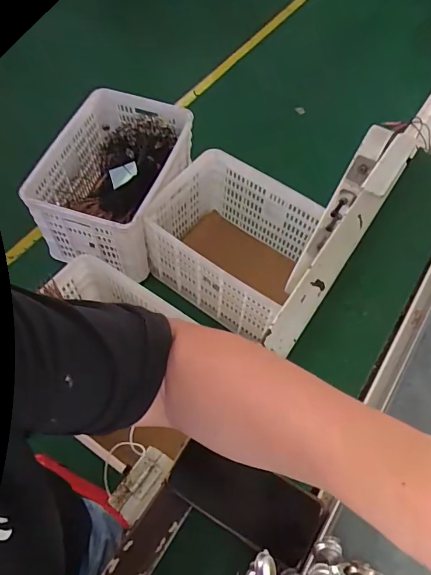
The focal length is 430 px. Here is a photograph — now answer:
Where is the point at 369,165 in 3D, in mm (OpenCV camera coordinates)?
(272, -216, 753)

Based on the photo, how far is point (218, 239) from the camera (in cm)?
141.4

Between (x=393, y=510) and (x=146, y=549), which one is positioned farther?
(x=146, y=549)

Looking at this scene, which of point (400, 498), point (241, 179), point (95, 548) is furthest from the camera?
point (241, 179)

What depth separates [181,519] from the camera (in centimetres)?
45.0

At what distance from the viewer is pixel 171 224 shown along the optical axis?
4.162 feet

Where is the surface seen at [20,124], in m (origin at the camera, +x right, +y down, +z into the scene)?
(-0.484, -0.405, 1.058)

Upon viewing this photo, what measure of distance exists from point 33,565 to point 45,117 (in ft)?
3.327

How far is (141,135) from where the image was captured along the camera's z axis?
4.007 ft

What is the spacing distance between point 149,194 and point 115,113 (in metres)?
0.299

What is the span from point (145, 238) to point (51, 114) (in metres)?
0.386

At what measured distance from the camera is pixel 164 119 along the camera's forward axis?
1.230m

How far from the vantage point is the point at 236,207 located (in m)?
1.324

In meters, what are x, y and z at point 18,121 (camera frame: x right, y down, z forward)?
(-0.485, -0.410, 1.053)

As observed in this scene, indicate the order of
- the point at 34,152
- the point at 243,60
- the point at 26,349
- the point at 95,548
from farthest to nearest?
the point at 243,60 → the point at 34,152 → the point at 95,548 → the point at 26,349

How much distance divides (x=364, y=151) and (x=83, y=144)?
2.768ft

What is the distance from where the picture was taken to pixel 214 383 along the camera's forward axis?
28.3cm

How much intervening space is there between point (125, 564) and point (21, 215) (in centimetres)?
95.5

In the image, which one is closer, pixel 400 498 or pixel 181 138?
pixel 400 498

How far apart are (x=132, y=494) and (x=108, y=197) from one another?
0.807m

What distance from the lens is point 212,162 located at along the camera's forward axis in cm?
120.8

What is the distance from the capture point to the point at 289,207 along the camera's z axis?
4.028ft

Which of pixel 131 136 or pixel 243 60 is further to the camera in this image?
pixel 243 60
